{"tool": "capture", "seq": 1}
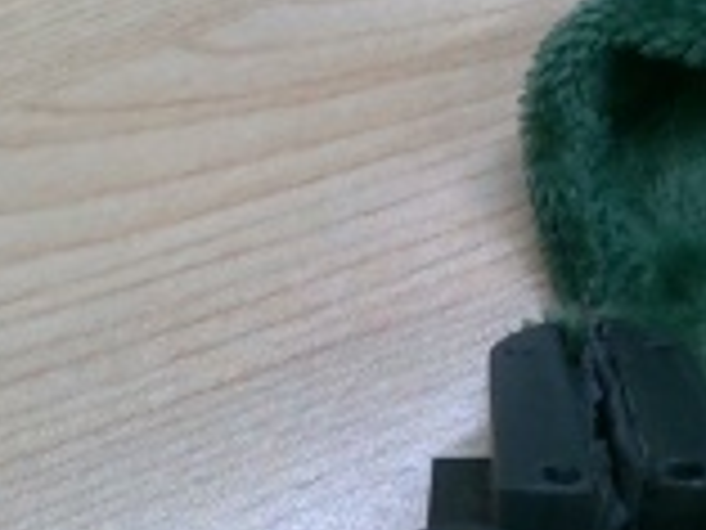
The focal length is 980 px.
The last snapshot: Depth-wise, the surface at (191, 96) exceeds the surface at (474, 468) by 5 centimetres.
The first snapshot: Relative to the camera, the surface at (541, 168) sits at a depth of 10 centimetres.
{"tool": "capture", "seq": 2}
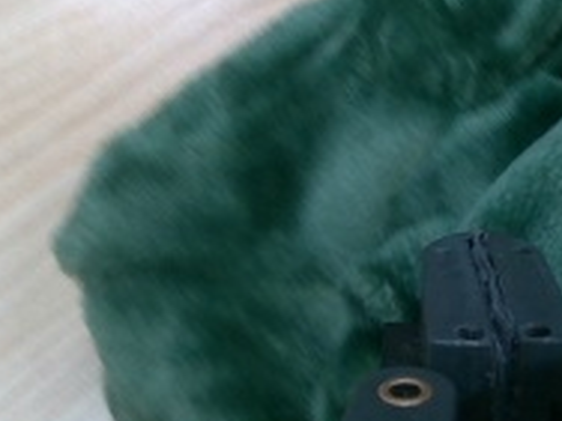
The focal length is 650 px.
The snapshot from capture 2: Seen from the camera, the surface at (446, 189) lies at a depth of 14 centimetres.
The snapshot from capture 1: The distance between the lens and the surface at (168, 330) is 12 centimetres.
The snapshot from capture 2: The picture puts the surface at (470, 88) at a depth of 15 centimetres.
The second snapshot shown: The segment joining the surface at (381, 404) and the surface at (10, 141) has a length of 17 centimetres.
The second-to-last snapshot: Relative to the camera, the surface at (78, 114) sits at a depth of 13 centimetres.
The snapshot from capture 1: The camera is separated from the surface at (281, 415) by 12 centimetres.
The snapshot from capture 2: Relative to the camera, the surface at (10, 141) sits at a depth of 21 centimetres.
